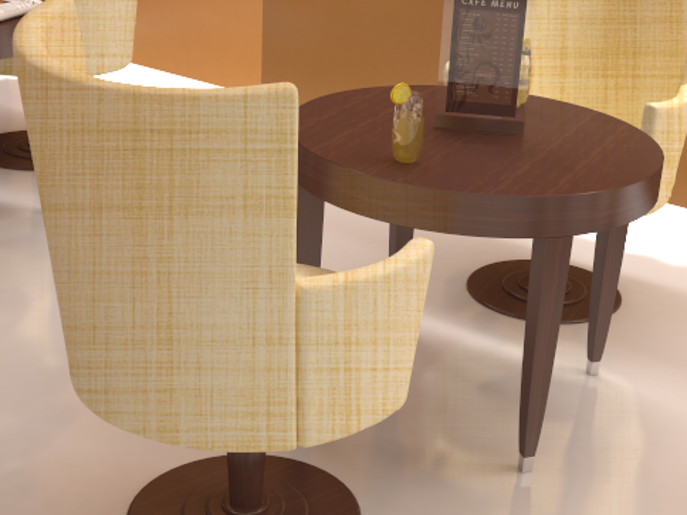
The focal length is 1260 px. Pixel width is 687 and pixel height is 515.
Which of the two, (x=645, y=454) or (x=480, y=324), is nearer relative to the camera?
(x=645, y=454)

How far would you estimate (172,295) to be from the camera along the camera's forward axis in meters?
2.07

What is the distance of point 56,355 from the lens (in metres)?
3.29

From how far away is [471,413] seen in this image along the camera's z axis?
3.08 m

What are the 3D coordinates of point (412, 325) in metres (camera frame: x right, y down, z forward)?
(0.13, 0.12, 2.28)

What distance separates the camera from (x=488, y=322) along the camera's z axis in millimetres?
3586

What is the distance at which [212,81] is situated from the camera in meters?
5.47

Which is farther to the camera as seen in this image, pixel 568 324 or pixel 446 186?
pixel 568 324

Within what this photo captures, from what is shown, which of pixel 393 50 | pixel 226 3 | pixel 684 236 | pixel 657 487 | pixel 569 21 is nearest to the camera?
pixel 657 487

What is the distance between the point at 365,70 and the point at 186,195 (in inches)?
121

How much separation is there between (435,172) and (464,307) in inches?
43.1

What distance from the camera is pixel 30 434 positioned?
2.92 meters

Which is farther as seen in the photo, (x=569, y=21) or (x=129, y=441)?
(x=569, y=21)

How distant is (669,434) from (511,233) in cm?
80

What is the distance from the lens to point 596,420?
3072 millimetres

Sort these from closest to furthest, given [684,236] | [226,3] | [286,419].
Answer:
1. [286,419]
2. [684,236]
3. [226,3]

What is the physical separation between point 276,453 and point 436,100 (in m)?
0.98

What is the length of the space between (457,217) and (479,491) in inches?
24.9

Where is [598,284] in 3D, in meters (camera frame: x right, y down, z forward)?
(0.66, 0.07, 3.20)

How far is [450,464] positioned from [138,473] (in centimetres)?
69

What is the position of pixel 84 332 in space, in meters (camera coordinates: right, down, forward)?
(-0.44, 0.13, 2.22)

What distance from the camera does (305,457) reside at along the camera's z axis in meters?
2.86

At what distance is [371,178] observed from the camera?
8.56 feet
